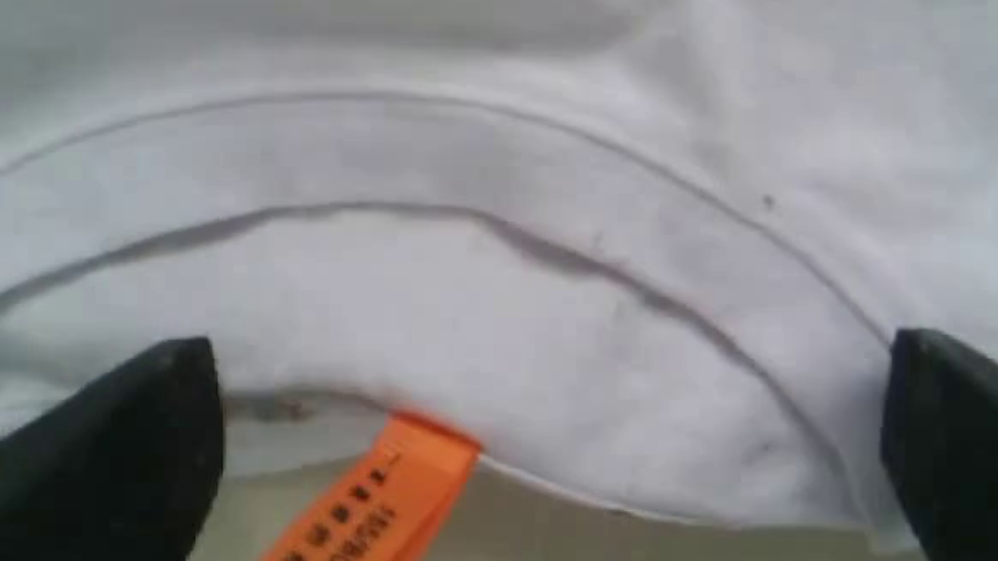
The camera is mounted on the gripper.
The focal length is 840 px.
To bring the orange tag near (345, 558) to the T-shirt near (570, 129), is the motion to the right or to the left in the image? right
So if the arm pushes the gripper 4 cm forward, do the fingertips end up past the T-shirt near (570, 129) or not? yes
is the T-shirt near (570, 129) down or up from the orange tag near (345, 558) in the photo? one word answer up
